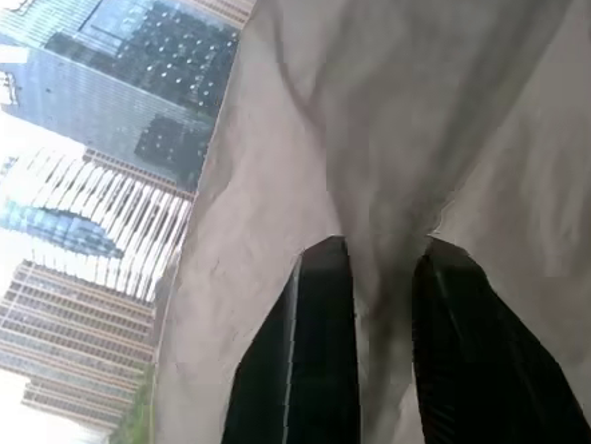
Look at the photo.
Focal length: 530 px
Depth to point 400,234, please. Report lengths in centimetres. 9.0 cm.
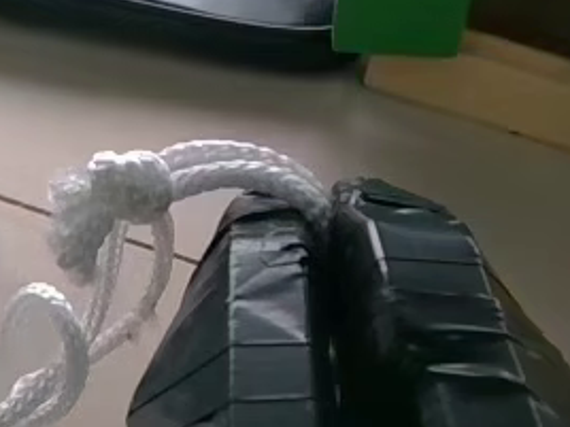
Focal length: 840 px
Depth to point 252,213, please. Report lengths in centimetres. 8.5 cm.
